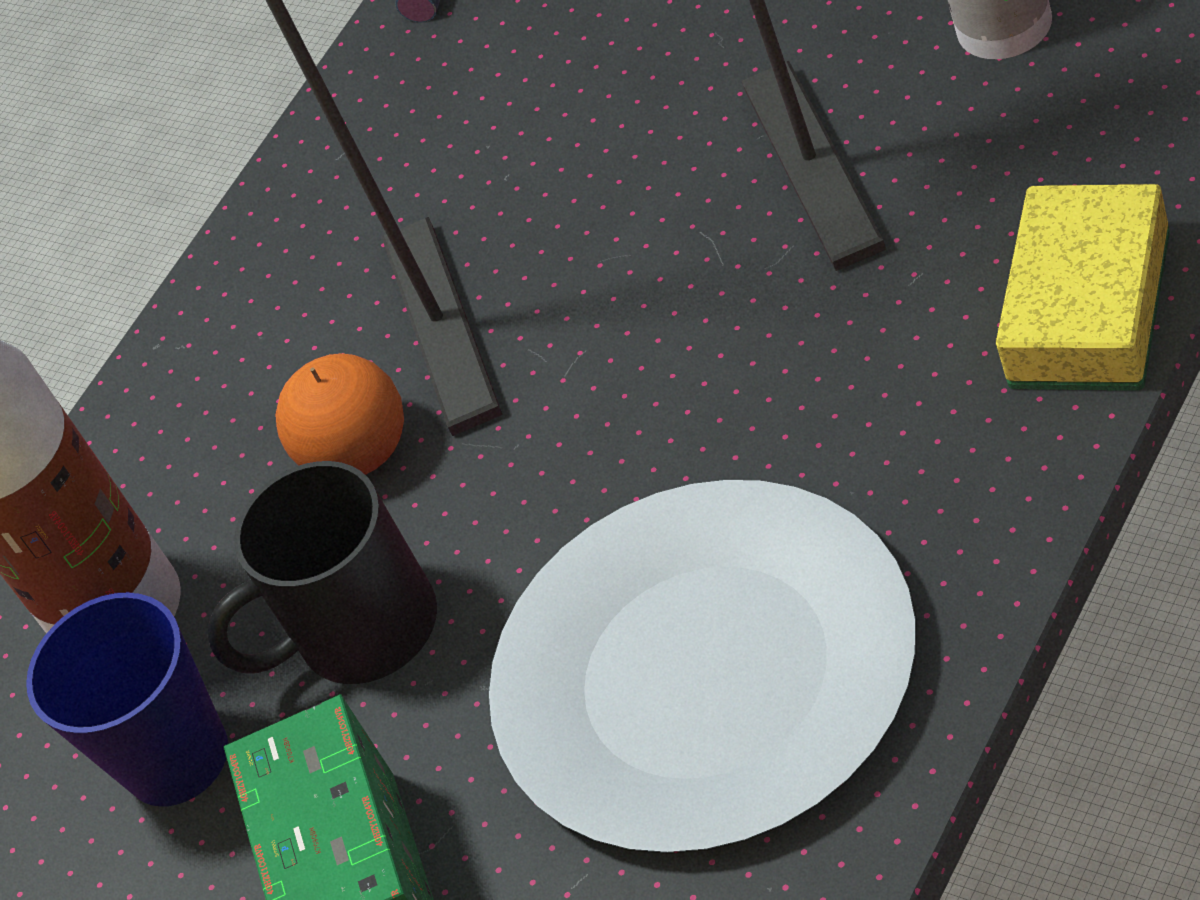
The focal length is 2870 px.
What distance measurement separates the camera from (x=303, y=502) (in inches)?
58.58

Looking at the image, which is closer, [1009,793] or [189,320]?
[189,320]

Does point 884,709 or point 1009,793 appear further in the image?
point 1009,793

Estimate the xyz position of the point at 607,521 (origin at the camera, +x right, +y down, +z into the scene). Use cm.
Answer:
(0.4, 3.7, 148.9)

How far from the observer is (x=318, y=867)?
1.334 m

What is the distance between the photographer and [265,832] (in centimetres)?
135.5

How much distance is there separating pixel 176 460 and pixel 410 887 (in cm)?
37.9

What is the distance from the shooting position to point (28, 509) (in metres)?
1.446

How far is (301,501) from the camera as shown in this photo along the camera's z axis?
4.879ft

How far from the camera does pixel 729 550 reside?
4.809 ft

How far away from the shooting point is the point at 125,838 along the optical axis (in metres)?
1.474

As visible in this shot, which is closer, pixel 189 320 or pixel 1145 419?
pixel 1145 419

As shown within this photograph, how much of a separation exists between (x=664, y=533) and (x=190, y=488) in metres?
0.294

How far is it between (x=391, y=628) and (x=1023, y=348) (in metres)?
0.351

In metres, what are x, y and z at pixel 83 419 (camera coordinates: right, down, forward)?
(-0.300, -0.018, 1.668)

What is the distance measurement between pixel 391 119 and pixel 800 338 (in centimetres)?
34.0

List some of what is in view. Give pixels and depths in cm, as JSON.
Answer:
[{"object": "sponge", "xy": [1084, 287], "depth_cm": 146.4}, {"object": "mug", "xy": [336, 606], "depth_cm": 143.9}]

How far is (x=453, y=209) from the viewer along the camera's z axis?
1685 millimetres
